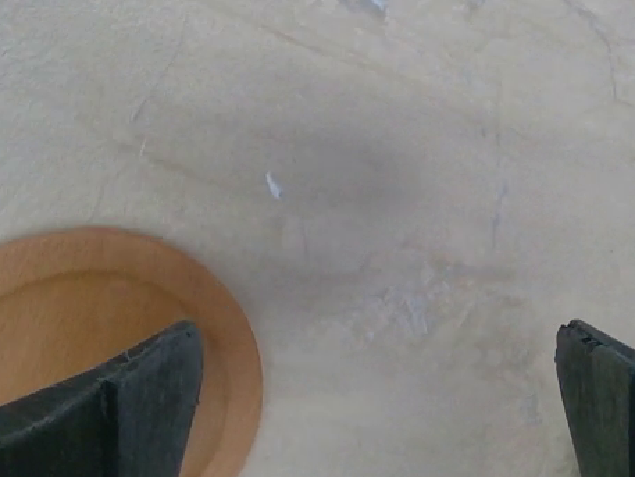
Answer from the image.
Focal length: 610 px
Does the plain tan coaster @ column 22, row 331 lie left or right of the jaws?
left
